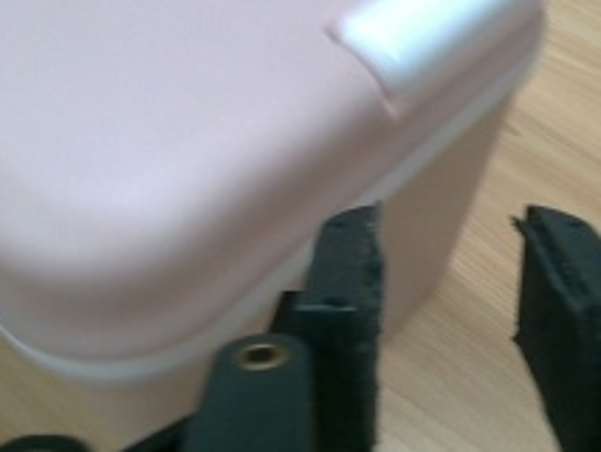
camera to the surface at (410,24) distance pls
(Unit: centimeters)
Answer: I'd estimate 13.7 centimeters.
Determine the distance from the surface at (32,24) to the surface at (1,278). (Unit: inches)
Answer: Looks like 2.3 inches.
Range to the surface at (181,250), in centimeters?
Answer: Around 11.5 centimeters.
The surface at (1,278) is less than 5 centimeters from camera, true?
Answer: Nope
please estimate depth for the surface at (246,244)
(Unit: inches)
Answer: Depth: 4.9 inches.
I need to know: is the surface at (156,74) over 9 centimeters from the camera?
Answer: Yep
